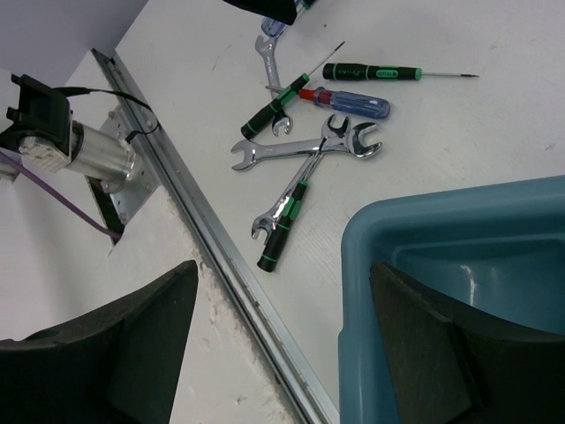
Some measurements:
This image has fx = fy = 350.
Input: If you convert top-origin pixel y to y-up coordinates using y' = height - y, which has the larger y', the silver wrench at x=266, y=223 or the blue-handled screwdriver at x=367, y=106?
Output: the blue-handled screwdriver
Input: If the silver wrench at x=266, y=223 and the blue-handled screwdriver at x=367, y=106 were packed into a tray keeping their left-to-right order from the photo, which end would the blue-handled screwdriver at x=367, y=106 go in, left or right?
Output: right
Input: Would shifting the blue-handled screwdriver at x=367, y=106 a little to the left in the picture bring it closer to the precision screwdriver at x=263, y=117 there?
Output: yes
